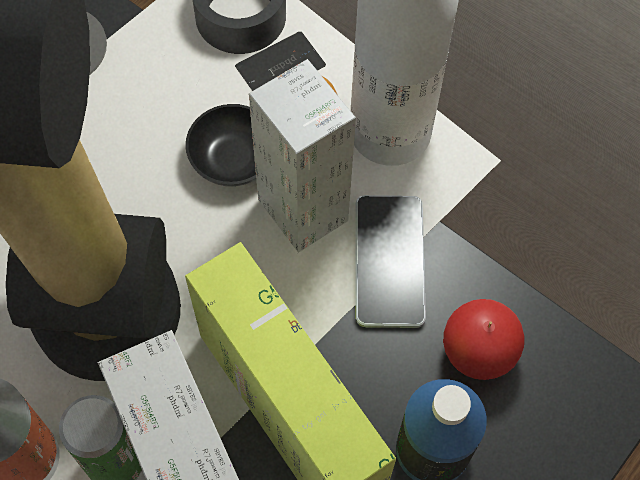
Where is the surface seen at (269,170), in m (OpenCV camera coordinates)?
(-0.047, -0.065, 1.051)

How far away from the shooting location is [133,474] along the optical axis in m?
1.013

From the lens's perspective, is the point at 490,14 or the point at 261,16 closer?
the point at 261,16

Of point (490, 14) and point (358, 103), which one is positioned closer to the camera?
point (358, 103)

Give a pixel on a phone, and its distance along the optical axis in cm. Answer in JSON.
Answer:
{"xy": [389, 261], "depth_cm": 112.0}

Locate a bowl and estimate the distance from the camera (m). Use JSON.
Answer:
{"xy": [223, 145], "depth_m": 1.178}

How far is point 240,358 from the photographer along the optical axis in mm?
930

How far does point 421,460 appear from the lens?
3.177 feet

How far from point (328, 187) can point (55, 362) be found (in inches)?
12.08

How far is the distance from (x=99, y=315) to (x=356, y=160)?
343 mm

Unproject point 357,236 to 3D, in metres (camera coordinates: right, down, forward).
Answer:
(0.038, -0.004, 1.132)

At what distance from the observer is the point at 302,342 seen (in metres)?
0.929

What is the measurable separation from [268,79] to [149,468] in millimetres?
531

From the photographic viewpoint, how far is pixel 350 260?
1129 millimetres

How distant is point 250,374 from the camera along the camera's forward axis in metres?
0.929

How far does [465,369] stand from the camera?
1.041 metres

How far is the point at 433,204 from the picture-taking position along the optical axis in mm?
1157

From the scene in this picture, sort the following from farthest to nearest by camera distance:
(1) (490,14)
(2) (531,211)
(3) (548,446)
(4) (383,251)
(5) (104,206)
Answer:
1. (2) (531,211)
2. (1) (490,14)
3. (4) (383,251)
4. (3) (548,446)
5. (5) (104,206)

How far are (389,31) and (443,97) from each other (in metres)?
0.722
